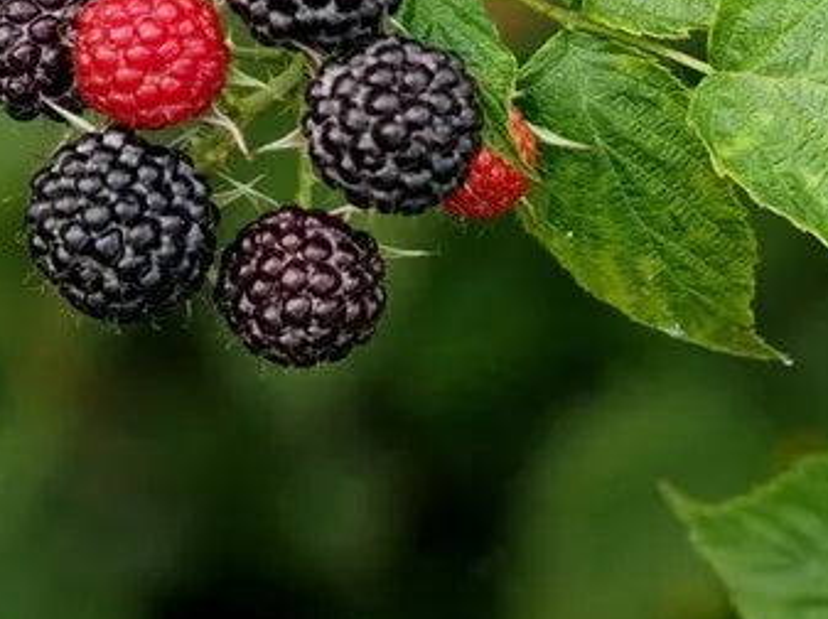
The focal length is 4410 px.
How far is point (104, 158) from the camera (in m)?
0.32
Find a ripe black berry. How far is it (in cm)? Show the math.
Position in the image: (121, 227)
Opposite edges: (42, 165), (197, 286)
Size in pixels = √((197 − 42)² + (286 − 165)²) = 197 px
Physical size ≈ 1.4 cm
Depth = focal length × physical size / size in pixels = 4410 × 1.4 / 197 = 31.3 cm
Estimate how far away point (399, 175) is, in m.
0.32
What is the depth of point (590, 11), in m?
0.35
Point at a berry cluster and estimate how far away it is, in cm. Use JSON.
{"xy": [180, 74], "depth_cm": 32.5}
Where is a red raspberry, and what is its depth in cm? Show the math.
Position in the image: (151, 55)
Opposite edges: (74, 52), (227, 55)
Size in pixels = √((227 − 74)² + (55 − 52)²) = 153 px
Physical size ≈ 1.1 cm
Depth = focal length × physical size / size in pixels = 4410 × 1.1 / 153 = 31.7 cm
